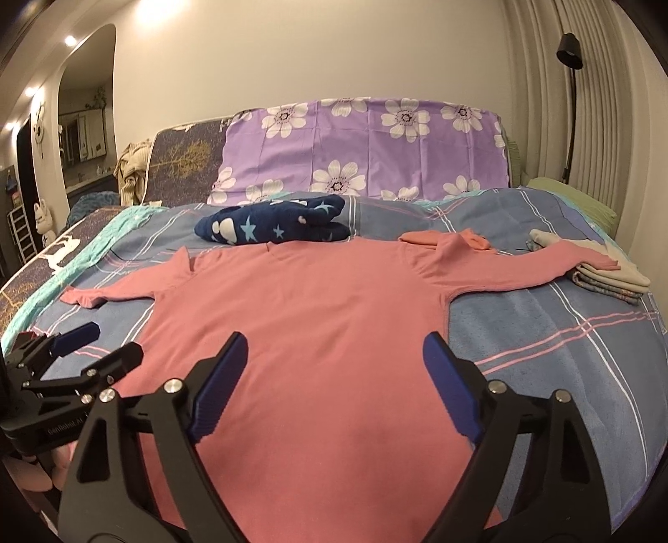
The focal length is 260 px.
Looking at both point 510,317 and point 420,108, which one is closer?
point 510,317

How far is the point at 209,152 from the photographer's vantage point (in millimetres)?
1123

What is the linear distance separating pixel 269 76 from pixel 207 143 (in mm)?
498

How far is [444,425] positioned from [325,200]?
1.717 feet

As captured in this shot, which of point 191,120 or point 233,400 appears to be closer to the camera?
point 233,400

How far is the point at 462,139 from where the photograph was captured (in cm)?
103.5

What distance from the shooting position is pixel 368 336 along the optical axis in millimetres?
267

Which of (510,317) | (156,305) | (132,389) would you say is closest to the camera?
(132,389)

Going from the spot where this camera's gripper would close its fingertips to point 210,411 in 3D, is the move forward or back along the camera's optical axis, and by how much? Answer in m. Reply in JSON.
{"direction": "back", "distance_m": 0.061}

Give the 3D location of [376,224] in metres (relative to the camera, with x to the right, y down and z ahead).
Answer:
(0.118, -0.112, 0.712)

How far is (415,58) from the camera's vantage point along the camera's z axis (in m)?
1.025

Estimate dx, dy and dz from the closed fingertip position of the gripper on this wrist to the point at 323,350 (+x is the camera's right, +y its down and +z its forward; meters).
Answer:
(-0.012, 0.052, 0.123)

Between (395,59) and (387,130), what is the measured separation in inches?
20.00

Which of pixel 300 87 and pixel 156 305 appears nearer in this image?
pixel 156 305

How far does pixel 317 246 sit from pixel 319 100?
41.74 inches

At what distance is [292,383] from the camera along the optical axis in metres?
0.215

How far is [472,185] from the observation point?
1.038m

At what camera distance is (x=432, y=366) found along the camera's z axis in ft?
0.332

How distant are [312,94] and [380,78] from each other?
380 millimetres

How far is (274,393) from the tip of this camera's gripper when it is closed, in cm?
12.2

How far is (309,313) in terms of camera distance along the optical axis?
0.999 feet

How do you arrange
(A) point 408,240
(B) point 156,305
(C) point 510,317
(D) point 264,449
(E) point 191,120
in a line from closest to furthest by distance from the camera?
(D) point 264,449
(C) point 510,317
(B) point 156,305
(A) point 408,240
(E) point 191,120

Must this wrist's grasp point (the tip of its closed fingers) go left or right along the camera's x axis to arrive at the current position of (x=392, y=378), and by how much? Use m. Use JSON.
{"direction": "right", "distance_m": 0.053}

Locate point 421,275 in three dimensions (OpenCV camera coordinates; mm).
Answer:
(125, 15, 354)

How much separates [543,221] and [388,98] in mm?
917

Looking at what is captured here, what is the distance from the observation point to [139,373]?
8.09 inches

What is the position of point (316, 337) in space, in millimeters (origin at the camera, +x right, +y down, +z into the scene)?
(-20, 79, 269)
